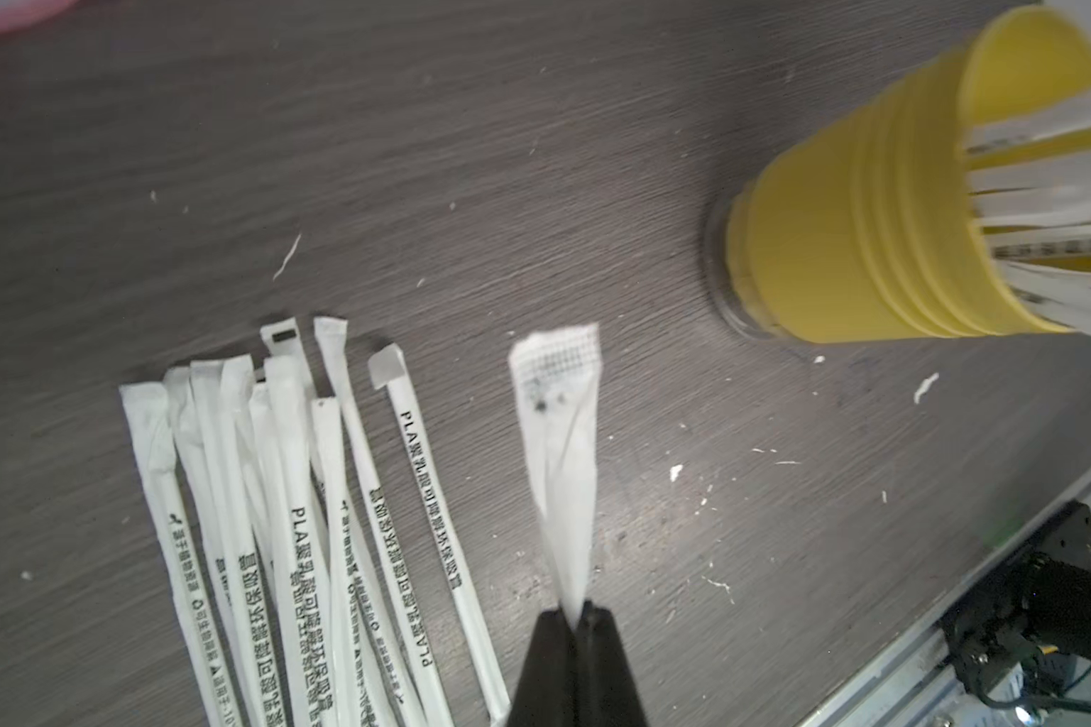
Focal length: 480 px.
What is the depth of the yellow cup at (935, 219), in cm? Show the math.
True span ≈ 10.4 cm
Opposite edges: (864, 106), (1007, 333)
Apparent span = √((1007 − 864)² + (333 − 106)²) = 268 px
Depth = focal length × true span / apparent span = 480 × 10.4 / 268 = 18.6 cm
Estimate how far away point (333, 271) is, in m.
0.233
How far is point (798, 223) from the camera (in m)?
0.222
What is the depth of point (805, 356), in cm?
33.5
